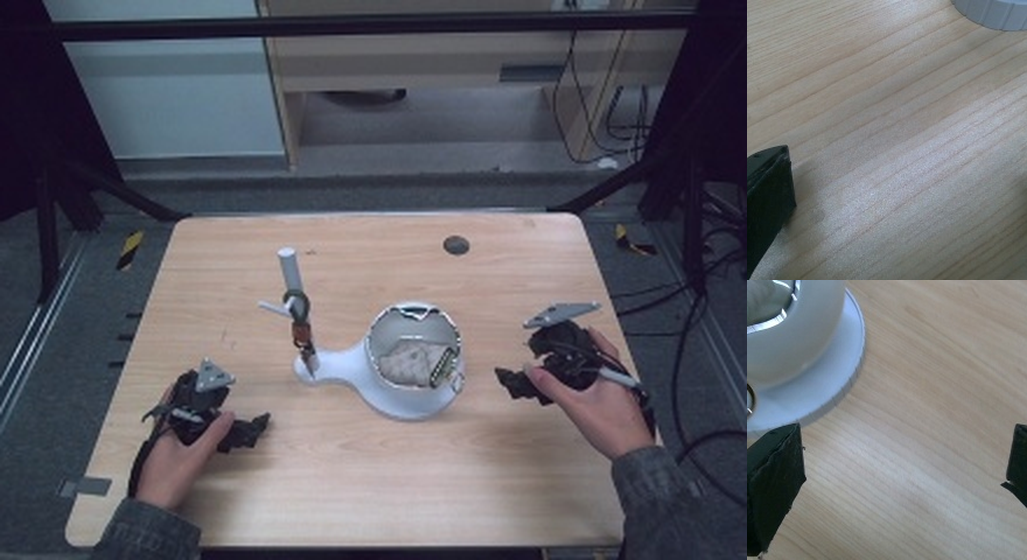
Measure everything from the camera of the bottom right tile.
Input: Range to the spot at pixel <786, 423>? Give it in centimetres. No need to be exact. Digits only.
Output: 18
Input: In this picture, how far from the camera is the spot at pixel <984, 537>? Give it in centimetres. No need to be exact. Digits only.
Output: 17
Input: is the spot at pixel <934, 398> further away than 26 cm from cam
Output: no
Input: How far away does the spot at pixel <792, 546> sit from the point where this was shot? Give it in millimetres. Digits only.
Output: 162
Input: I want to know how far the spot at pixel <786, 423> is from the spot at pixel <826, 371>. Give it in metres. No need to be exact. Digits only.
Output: 0.05
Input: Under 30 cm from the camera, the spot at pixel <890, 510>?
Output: yes
